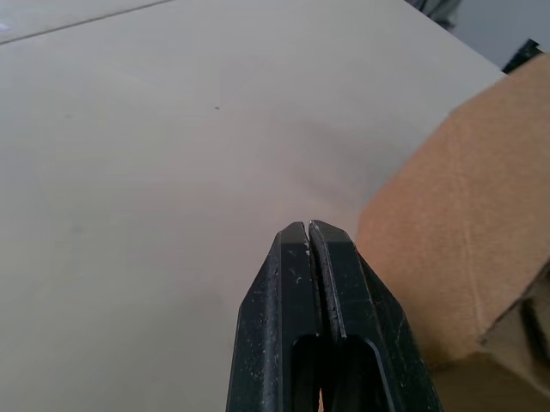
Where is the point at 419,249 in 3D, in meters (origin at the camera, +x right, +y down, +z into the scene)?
(0.041, 0.013, 0.097)

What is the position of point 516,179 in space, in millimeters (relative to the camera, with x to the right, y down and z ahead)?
(57, -6, 80)

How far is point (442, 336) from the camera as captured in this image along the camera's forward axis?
2.77 inches

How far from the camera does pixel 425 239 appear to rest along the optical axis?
0.097 meters

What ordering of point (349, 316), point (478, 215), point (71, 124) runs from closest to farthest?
point (349, 316)
point (478, 215)
point (71, 124)

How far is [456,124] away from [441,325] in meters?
0.074

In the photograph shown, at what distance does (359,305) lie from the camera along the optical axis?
0.061m

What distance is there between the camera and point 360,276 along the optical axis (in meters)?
0.066

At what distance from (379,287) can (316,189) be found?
96 mm

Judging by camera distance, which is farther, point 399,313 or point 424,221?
point 424,221

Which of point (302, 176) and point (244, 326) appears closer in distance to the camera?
point (244, 326)

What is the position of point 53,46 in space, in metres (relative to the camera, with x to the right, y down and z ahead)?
(-0.100, -0.071, 0.151)

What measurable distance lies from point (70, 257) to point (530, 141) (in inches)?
5.06

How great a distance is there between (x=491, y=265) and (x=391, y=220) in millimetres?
56

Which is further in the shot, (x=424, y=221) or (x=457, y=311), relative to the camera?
(x=424, y=221)

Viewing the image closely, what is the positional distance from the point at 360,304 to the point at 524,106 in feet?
0.254

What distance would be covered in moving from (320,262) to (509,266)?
0.037m

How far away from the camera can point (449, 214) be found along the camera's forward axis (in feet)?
0.305

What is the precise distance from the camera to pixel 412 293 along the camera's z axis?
0.088 m

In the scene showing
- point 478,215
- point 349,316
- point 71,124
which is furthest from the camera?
point 71,124

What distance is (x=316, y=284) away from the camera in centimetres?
6.8

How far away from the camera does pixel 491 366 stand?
62 mm

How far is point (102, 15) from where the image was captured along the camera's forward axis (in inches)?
7.11
